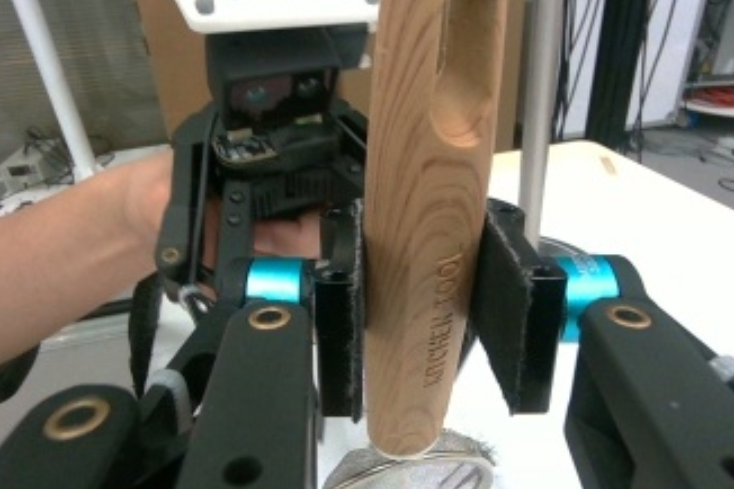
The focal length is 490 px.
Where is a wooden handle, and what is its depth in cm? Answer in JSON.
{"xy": [428, 280], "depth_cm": 9.5}
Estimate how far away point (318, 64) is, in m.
0.183
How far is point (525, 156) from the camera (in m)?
0.362
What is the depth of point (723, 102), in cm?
242.4
